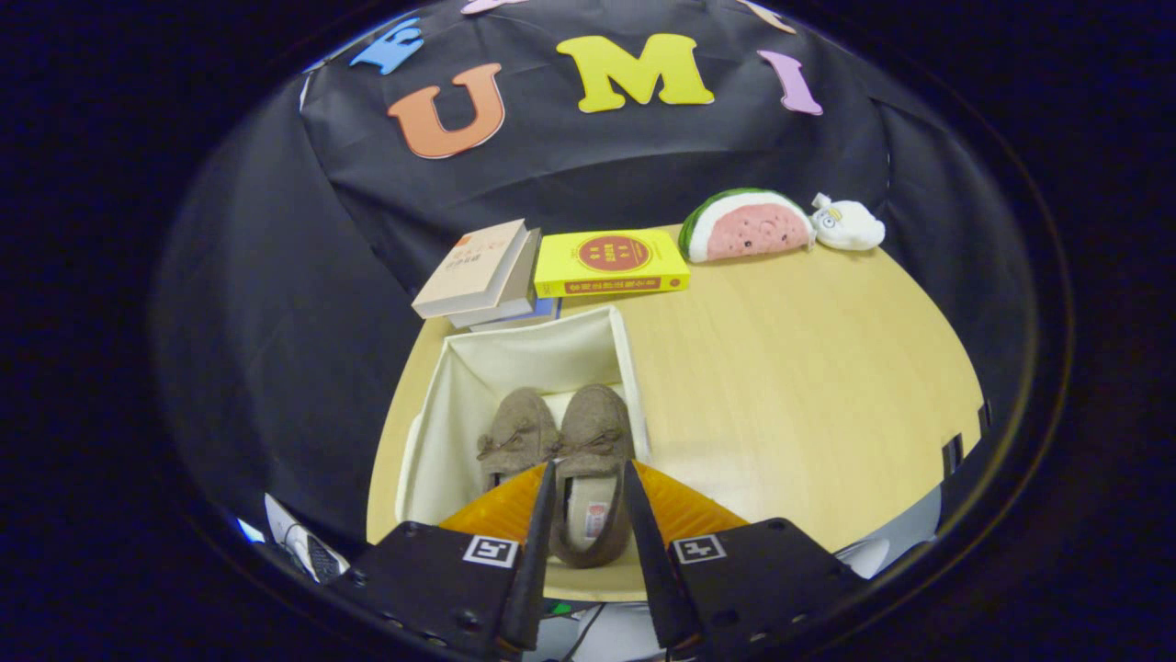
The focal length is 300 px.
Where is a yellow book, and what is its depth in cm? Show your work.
Position in the image: (610, 260)
Edge pixels: (536, 266), (681, 258)
Size in pixels = √((681 - 536)² + (266 - 258)²) = 145 px
True size ≈ 26.7 cm
Distance from the camera = focal length × true size / size in pixels = 300 × 26.7 / 145 = 55.2 cm
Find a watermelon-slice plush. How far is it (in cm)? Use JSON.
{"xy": [749, 222], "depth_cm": 46.5}
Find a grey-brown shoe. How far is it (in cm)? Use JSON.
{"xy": [520, 430], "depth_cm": 29.3}
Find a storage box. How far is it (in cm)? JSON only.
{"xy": [561, 355], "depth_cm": 30.7}
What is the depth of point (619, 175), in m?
0.669
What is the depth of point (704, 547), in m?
0.056
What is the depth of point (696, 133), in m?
0.562
